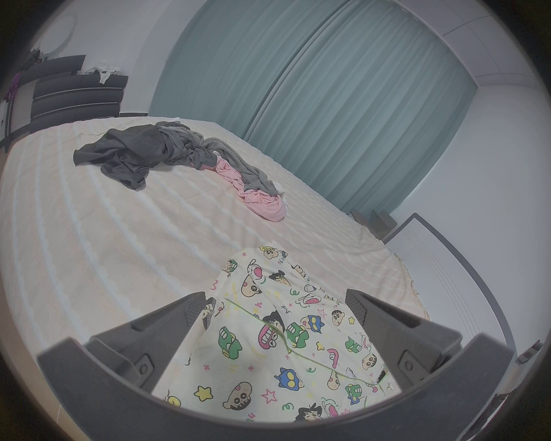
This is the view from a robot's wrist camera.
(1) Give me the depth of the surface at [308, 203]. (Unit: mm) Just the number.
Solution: 857
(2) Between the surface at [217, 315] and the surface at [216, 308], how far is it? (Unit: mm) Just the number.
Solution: 12
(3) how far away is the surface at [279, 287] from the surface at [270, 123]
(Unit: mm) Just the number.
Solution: 1421
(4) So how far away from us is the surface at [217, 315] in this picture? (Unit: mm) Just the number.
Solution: 199
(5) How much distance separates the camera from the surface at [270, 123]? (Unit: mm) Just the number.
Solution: 1252
